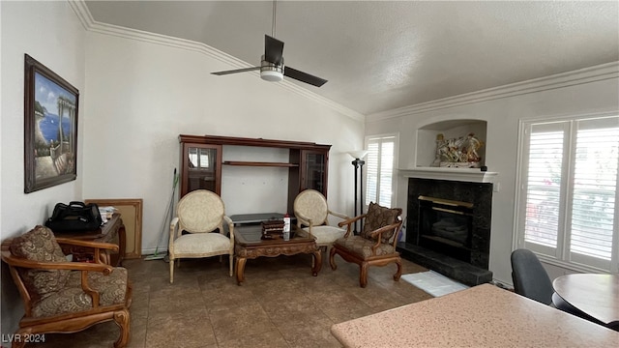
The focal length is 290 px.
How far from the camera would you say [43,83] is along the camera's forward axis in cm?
239

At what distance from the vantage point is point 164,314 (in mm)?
2602

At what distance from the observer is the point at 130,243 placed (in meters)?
3.98

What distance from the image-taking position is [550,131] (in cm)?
308

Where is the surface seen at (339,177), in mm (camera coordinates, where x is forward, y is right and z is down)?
(5578, 580, 64)

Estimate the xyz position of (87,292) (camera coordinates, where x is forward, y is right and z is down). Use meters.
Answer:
(1.97, -1.49, 0.80)

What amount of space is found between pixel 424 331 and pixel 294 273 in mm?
2903

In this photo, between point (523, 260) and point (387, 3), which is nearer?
point (523, 260)

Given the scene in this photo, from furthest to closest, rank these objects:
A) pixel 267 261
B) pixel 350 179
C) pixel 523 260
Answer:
pixel 350 179
pixel 267 261
pixel 523 260

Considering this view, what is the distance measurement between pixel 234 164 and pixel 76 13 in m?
2.45

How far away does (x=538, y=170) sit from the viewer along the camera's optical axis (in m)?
3.18

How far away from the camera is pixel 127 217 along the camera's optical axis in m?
3.97

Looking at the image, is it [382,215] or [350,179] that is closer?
[382,215]

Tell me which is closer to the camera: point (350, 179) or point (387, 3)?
point (387, 3)

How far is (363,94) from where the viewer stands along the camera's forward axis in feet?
15.4

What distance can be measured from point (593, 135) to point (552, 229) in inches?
39.4

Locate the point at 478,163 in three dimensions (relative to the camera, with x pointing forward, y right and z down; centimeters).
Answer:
(403, 232, -14)

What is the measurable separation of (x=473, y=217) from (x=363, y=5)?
116 inches

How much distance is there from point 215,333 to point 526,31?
3.63 metres

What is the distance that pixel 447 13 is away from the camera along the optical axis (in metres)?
2.49

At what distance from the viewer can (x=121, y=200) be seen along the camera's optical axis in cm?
395

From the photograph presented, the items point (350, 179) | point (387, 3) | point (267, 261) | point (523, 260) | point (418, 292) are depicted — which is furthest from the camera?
point (350, 179)

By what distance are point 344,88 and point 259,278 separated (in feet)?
10.1
